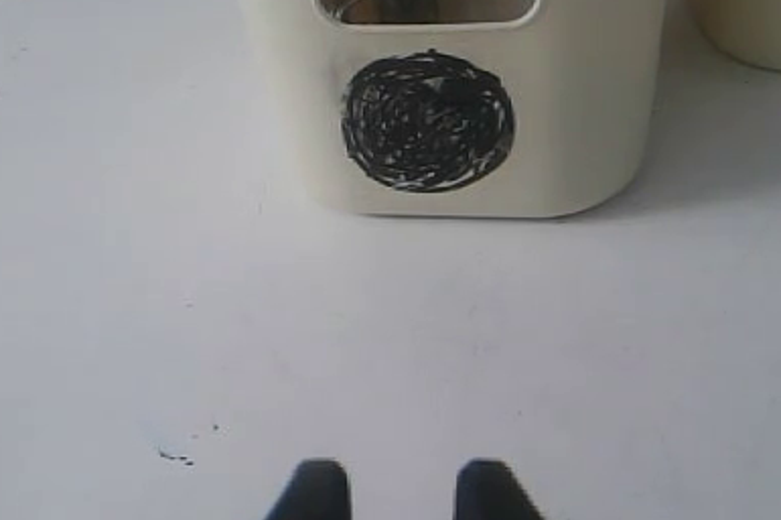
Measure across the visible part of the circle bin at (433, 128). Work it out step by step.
Actual span ≈ 15.9 cm
Edge pixels: (246, 20), (662, 20)
Span in the image = 662 - 246 = 416 px
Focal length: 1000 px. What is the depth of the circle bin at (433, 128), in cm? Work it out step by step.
Depth = focal length · actual span / span in the image = 1000 · 15.9 / 416 = 38.2 cm
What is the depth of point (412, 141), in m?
0.406
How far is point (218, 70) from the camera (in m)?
0.588
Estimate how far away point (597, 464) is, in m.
0.331
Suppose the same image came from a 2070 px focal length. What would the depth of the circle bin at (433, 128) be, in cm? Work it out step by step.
Depth = focal length · actual span / span in the image = 2070 · 15.9 / 416 = 79.1 cm
